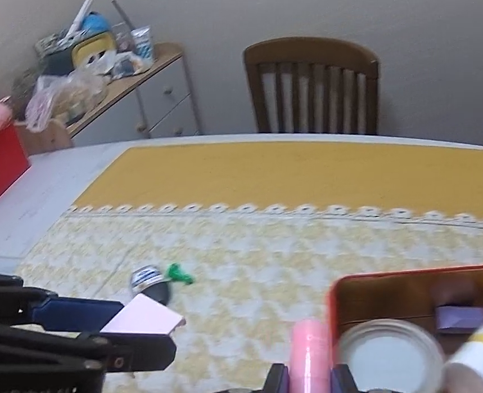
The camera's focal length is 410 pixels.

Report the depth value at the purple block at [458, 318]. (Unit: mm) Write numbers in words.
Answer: Two hundred seventy-five millimetres.
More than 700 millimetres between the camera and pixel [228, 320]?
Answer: No.
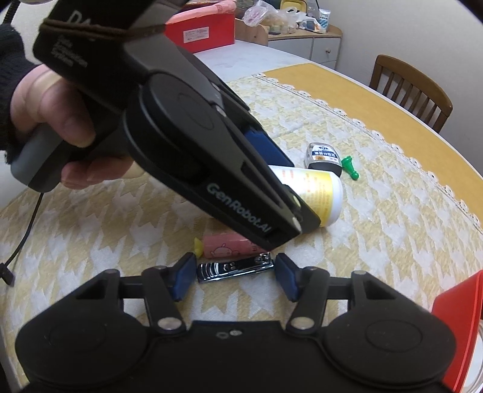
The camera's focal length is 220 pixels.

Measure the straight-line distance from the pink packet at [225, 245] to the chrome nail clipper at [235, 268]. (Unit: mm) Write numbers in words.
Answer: Eighteen millimetres.
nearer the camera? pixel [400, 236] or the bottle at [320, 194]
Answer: The bottle at [320, 194].
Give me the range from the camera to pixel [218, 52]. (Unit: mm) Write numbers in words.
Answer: Four hundred ninety-two millimetres.
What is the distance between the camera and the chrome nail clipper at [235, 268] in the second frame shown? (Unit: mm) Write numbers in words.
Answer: One hundred fifty-six millimetres.
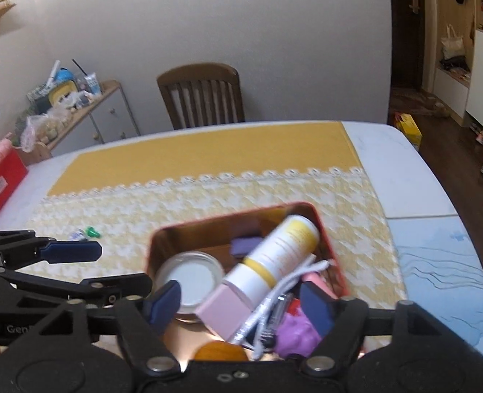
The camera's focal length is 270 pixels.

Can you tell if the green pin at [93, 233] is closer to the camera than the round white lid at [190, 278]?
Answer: No.
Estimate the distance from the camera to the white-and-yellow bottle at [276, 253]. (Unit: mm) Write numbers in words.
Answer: Two hundred fifty-four millimetres.
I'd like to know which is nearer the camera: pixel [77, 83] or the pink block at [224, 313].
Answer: The pink block at [224, 313].
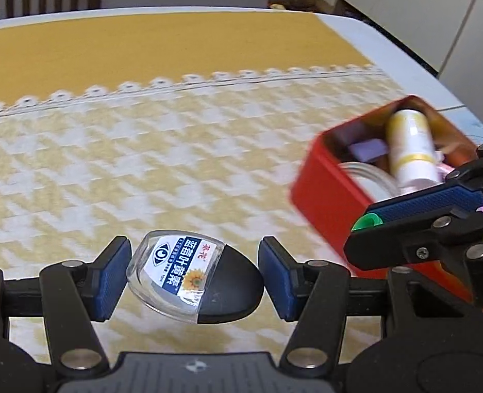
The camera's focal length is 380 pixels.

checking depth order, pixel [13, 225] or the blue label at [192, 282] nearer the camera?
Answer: The blue label at [192, 282].
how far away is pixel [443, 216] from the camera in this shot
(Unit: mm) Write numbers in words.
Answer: One hundred twenty-nine millimetres.
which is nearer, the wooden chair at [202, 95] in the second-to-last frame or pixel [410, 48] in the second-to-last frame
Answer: The wooden chair at [202, 95] in the second-to-last frame.
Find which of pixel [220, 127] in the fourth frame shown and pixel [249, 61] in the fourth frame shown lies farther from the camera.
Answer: Pixel [249, 61] in the fourth frame shown.
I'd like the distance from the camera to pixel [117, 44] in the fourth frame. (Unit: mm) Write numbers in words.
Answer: Four hundred sixteen millimetres.
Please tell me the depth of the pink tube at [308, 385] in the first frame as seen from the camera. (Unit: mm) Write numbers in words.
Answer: One hundred twenty-five millimetres.
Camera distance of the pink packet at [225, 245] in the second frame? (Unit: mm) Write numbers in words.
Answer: One hundred sixty-one millimetres.
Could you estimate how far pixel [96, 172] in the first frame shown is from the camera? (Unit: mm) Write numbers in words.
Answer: Six hundred eighty-one millimetres.
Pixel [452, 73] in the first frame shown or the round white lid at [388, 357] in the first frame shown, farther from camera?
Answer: Pixel [452, 73] in the first frame shown.
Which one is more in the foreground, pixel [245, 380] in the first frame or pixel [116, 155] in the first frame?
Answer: Pixel [245, 380] in the first frame.
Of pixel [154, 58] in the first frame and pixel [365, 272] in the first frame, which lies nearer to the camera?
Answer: Pixel [365, 272] in the first frame.
